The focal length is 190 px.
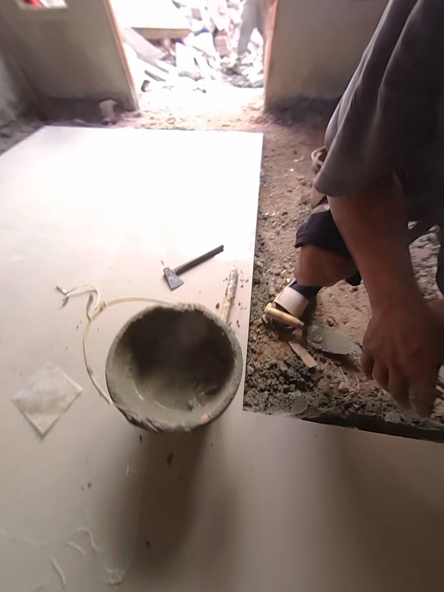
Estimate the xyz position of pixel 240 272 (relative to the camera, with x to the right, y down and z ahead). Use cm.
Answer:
(7.4, -9.2, 74.4)

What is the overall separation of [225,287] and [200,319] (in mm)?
211

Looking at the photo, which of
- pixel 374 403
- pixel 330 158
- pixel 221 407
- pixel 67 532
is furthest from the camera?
pixel 374 403

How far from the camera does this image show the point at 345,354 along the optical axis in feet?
1.911

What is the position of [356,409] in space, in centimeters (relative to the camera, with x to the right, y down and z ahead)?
(36.3, 30.7, 50.7)

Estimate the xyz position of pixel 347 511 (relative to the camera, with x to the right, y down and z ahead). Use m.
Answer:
(0.571, 0.982, 0.853)

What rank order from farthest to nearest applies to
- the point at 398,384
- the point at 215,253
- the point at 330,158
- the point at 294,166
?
1. the point at 294,166
2. the point at 215,253
3. the point at 398,384
4. the point at 330,158

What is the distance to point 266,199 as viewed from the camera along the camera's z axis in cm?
102.9

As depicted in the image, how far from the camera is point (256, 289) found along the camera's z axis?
74.0 centimetres

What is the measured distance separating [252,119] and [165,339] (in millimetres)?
1954

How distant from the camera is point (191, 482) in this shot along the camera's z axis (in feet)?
1.450

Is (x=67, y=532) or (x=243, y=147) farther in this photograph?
(x=243, y=147)

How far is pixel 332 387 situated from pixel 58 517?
73.0cm

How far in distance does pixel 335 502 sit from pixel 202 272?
1132 millimetres

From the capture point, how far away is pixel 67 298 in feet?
2.256

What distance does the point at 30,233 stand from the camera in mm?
908

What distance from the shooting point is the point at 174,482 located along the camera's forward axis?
0.434m

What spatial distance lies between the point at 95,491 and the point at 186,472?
206 mm

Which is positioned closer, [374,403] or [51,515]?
[51,515]

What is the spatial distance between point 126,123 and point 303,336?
2.280 m

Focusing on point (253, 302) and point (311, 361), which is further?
point (253, 302)

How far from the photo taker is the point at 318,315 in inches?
26.55

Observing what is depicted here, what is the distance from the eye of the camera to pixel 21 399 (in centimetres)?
52.7
